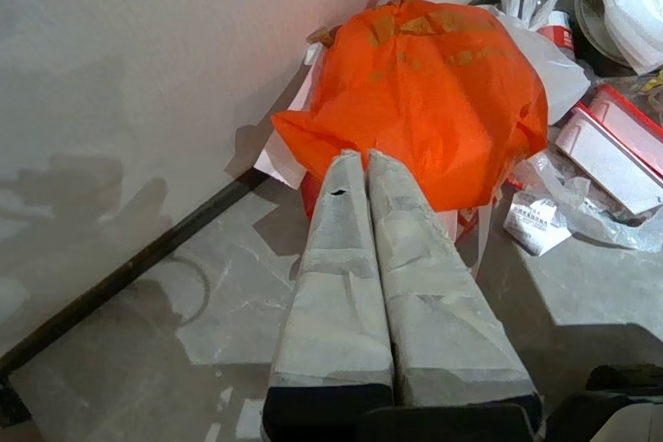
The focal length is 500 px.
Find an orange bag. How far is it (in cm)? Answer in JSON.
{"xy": [431, 96], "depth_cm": 41.4}
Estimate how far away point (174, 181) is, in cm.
55.0
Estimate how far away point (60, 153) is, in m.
0.376
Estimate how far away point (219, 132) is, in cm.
52.7
